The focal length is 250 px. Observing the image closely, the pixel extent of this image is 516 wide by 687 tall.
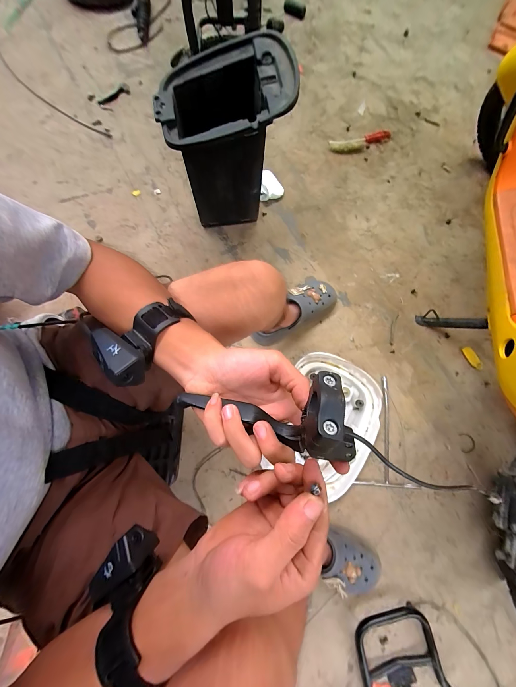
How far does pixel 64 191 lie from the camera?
80.9cm

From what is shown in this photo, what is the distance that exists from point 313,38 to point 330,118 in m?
0.36

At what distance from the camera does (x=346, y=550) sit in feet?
1.83

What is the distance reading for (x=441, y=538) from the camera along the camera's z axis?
2.022 ft

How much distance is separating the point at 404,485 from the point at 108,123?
142.2cm

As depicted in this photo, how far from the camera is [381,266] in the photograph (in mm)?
785

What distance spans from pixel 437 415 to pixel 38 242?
911 mm

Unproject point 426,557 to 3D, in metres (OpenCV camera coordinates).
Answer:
(0.412, 0.524, 0.610)

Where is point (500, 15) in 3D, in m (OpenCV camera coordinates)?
(1.020, -1.380, 1.048)

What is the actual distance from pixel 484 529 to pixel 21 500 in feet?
2.98

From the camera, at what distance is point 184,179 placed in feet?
2.63

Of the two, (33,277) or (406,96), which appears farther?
(406,96)

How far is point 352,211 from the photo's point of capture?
830 millimetres

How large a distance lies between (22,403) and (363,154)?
1.12 meters

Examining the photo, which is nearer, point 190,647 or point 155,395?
point 190,647

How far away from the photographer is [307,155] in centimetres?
85.8

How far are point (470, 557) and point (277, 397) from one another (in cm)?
78.3

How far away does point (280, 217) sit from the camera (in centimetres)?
81.3

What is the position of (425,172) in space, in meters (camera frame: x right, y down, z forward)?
(0.589, -0.603, 0.877)

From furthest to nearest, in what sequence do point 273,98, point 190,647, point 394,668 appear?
1. point 394,668
2. point 273,98
3. point 190,647

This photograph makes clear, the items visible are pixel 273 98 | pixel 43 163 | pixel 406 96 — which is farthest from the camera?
pixel 406 96

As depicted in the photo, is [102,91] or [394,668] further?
[102,91]

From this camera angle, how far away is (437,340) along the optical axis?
0.73 meters
